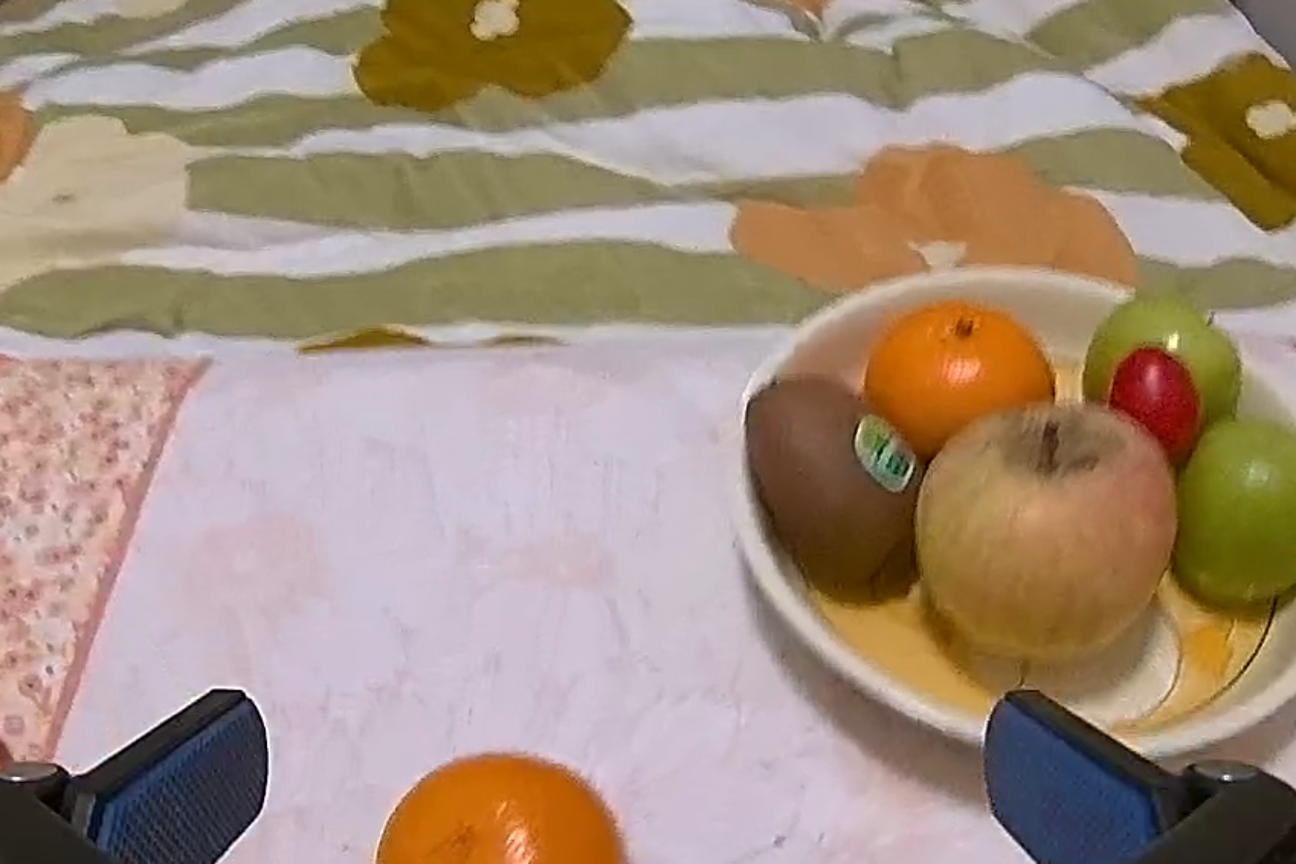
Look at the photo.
Q: If I want to set a napkin beside the kiwi on the side facing the small red tomato at (1154, 393), which side of the kiwi is that in the image, left or right?
A: right
Q: After mirroring the image horizontally, which of the two has the smaller x coordinate, the small red tomato at (1154, 393) or the kiwi?
A: the small red tomato
Q: Hit the cream plate at (1197, 675) from its left side, as seen in the image: would it move toward the picture's middle?
A: no
Q: Which way should a virtual pan shift the view, right or left, so that the cream plate at (1197, 675) drifts toward the centre?
A: right
